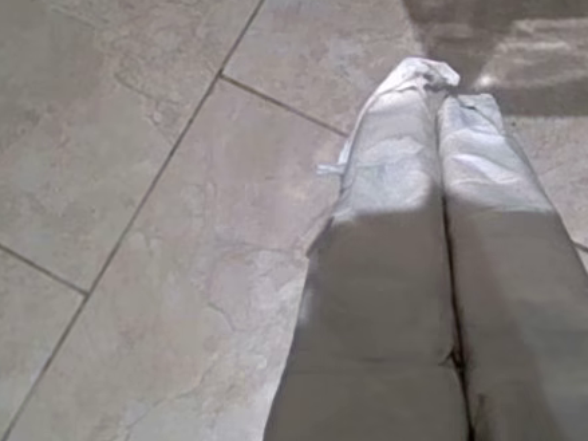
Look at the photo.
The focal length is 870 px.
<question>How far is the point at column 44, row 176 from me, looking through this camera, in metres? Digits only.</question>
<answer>0.722</answer>
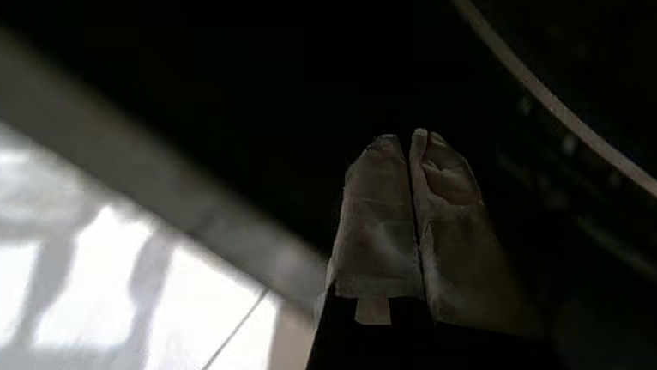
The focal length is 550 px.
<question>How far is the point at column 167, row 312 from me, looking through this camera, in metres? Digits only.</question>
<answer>0.563</answer>
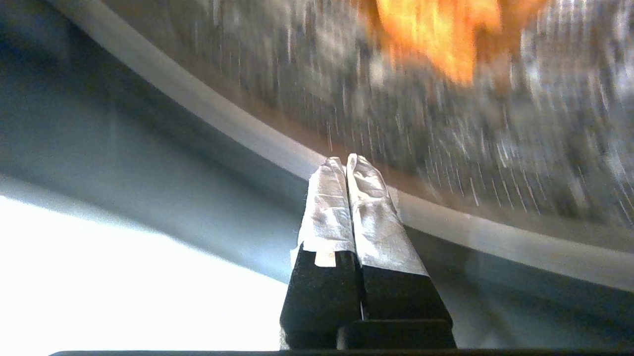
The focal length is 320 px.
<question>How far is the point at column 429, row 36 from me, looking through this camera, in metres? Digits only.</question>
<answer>0.357</answer>
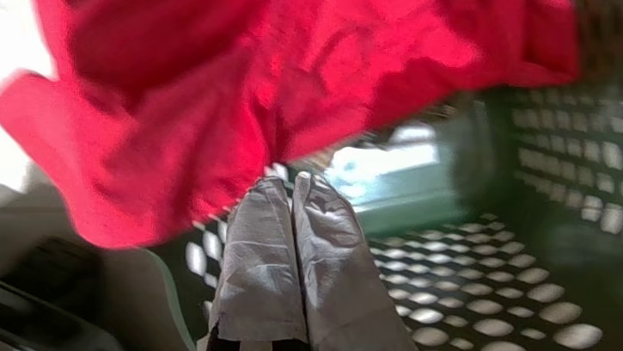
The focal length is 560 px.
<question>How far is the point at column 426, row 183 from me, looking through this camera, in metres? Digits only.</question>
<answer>0.609</answer>
